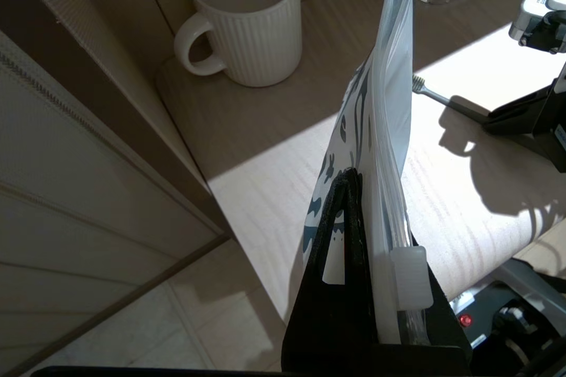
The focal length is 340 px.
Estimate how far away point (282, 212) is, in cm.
31.3
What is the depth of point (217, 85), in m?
0.36
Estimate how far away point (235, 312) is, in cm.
105.9
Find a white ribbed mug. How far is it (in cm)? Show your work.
Location: (250, 41)
Opposite edges: (174, 43), (302, 43)
Size in pixels = 302 - 174 = 128 px
Real size ≈ 11.7 cm
Distance from the camera = focal length * real size / size in pixels = 340 * 11.7 / 128 = 31.1 cm
